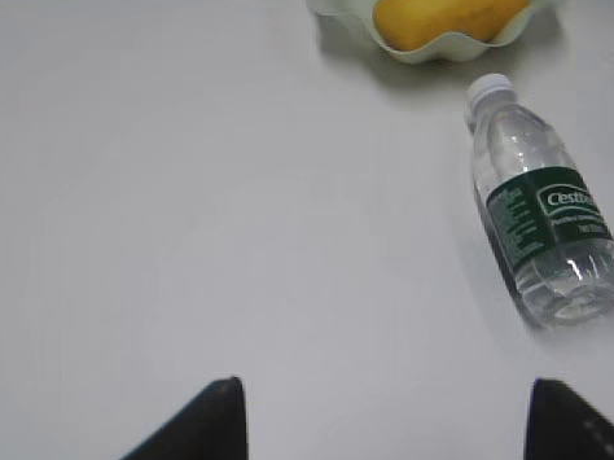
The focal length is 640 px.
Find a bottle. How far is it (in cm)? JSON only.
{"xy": [560, 252], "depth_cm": 34.2}
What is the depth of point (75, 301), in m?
0.378
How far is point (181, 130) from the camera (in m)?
0.454
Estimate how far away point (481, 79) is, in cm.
43.1
